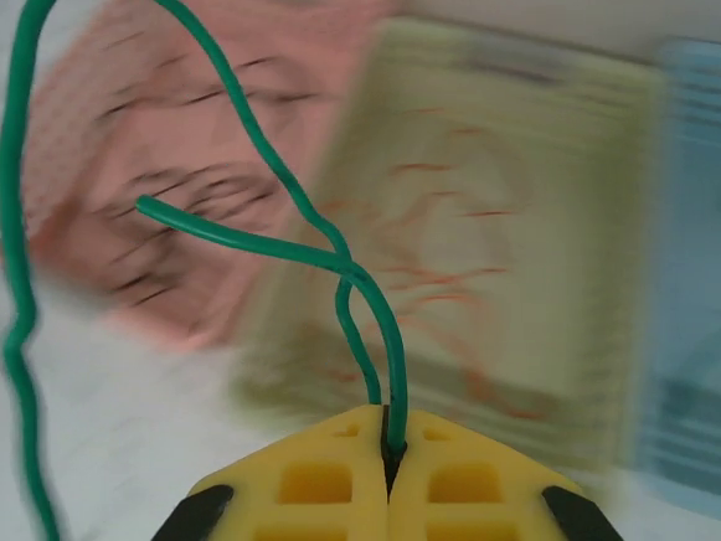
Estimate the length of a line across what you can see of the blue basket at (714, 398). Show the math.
Physical span ≈ 31.1 cm
Edge pixels: (712, 44), (712, 515)
Apparent span = 515 - 44 = 471 px
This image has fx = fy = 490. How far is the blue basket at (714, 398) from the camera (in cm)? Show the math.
Distance from the camera = focal length * physical span / apparent span = 490 * 31.1 / 471 = 32.4 cm
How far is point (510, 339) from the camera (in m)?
0.345
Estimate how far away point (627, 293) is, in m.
0.286
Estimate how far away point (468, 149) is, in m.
0.404
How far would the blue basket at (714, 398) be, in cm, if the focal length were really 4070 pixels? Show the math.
Distance from the camera = focal length * physical span / apparent span = 4070 * 31.1 / 471 = 268.7 cm
